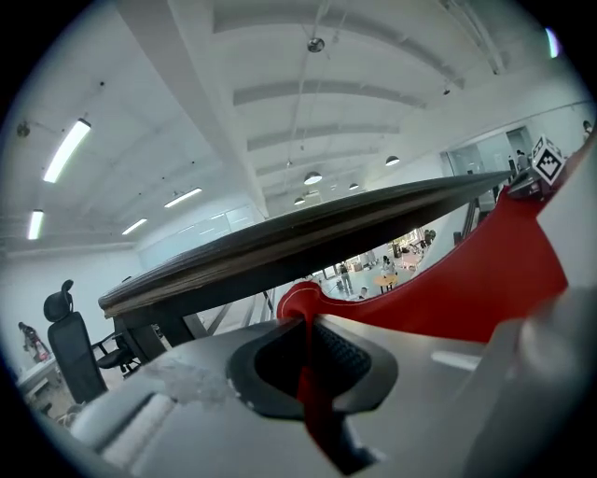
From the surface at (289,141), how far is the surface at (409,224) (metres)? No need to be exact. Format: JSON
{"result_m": 4.5}
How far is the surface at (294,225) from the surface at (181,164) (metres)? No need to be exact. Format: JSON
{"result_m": 4.6}
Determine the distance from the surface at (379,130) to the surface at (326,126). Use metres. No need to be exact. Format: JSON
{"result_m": 2.1}
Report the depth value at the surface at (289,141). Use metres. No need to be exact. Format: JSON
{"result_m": 3.6}
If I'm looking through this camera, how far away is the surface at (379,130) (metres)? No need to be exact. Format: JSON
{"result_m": 3.7}
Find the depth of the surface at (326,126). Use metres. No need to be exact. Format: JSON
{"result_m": 3.3}
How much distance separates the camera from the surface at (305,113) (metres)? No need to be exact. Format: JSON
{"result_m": 2.7}
